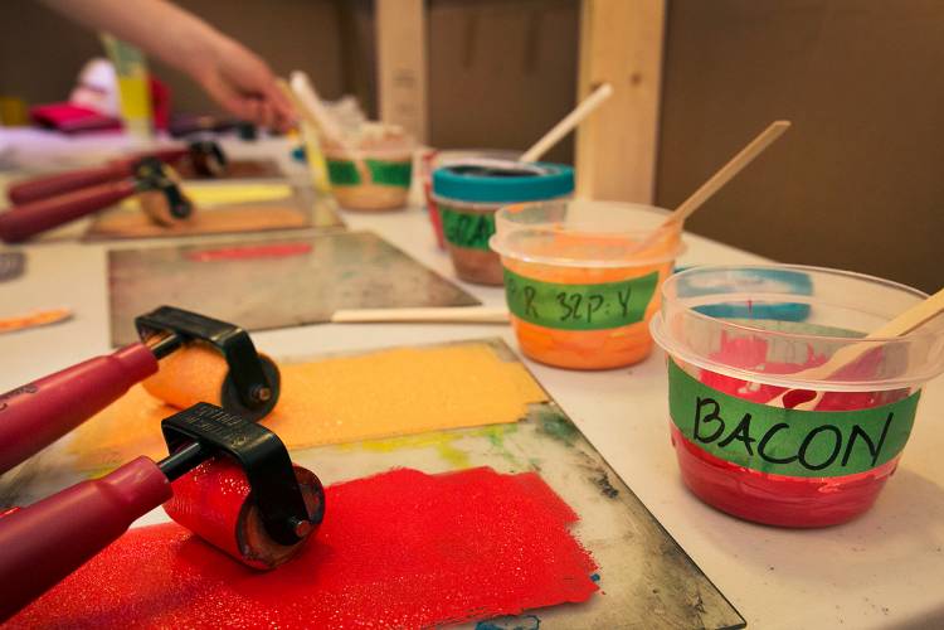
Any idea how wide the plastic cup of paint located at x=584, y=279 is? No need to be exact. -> Roughly 117 millimetres
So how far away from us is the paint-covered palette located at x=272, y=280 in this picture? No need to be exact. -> Roughly 752 millimetres
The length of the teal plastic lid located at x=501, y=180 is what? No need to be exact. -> Roughly 102 millimetres
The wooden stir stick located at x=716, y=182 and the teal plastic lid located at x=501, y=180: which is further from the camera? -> The teal plastic lid
